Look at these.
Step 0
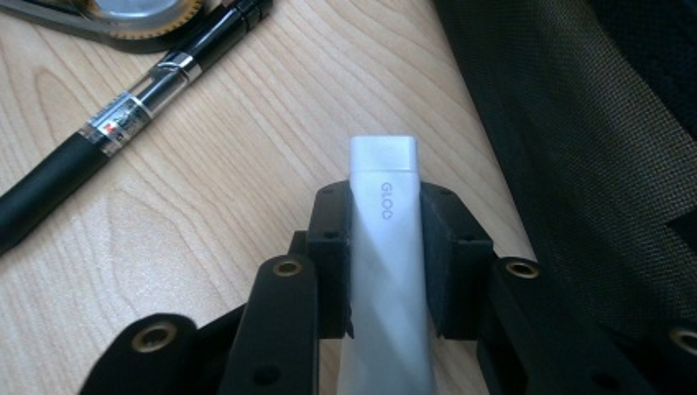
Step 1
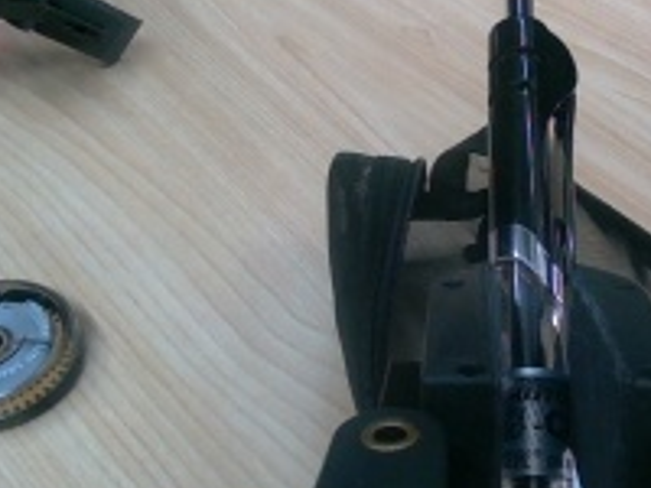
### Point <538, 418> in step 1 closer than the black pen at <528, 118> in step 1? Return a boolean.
True

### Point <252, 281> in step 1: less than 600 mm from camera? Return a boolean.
True

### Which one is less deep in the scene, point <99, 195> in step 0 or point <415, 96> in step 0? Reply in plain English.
Of point <99, 195> in step 0 and point <415, 96> in step 0, the camera is closer to point <99, 195> in step 0.

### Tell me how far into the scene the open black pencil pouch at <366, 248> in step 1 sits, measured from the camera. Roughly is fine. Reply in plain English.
The open black pencil pouch at <366, 248> in step 1 sits 184 mm from the camera.

